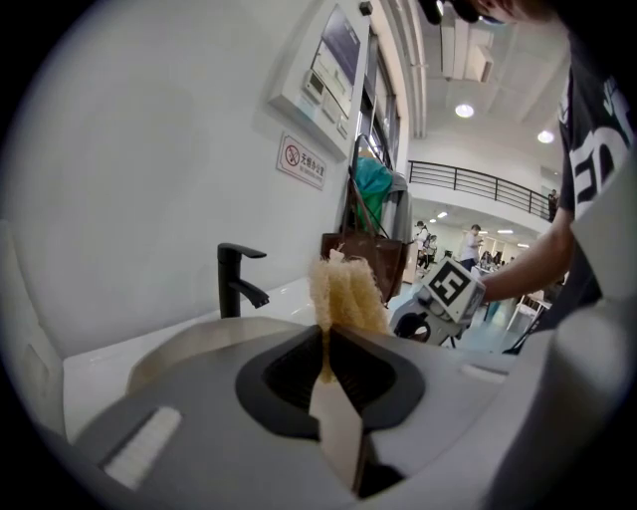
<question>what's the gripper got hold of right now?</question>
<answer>a tan, fibrous sponge-like thing</answer>
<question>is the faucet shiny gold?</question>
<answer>no, it's black</answer>
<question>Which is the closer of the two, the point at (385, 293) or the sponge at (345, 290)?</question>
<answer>Going with the sponge at (345, 290).</answer>
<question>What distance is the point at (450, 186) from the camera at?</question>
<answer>338.8 cm or so.</answer>
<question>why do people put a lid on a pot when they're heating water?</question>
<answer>it traps the heat so the water boils faster.</answer>
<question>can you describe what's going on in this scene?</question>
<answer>a gripper is out in front of a white counter with a black faucet, next to a white wall with a no-smoking sign. someone in a dark t-shirt stands close by on the right with a hand by a device that has a black and white marker on it. behind them is a big bright room with a railed upper level and more people in the distance.</answer>
